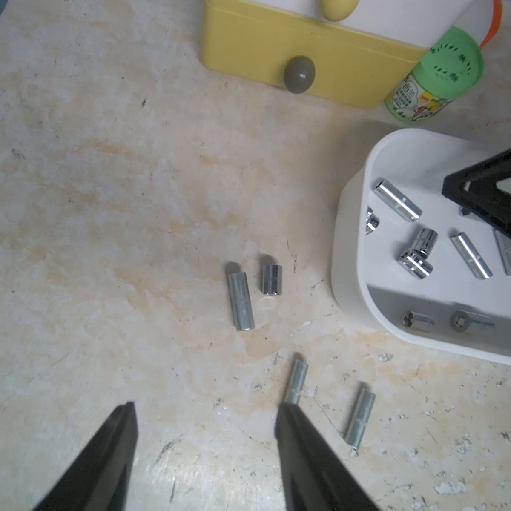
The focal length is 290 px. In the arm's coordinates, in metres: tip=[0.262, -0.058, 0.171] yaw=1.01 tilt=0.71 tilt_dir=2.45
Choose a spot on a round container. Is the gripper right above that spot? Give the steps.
Round container: at (436, 75)
Where the gripper would land: (193, 363)
Gap right in the picture ≈ 0.222 m
Gap up in the picture ≈ 0.244 m
Picture right, in the arm's axes = (cos(yaw), sin(yaw)) = (cos(1.01), sin(1.01)) = (0.532, 0.847)
Picture up, in the arm's axes = (-sin(yaw), cos(yaw)) = (-0.847, 0.532)
Move = gap right × picture right + gap up × picture up = 0.222 × (0.532, 0.847) + 0.244 × (-0.847, 0.532) = (-0.089, 0.318) m
New position = tip + move = (0.262, -0.058) + (-0.089, 0.318) = (0.173, 0.260) m
Length of the move = √((-0.089)² + 0.318²) = 0.330 m
Lined up (within 0.02 m)? 0.330 ≥ 0.02, so no
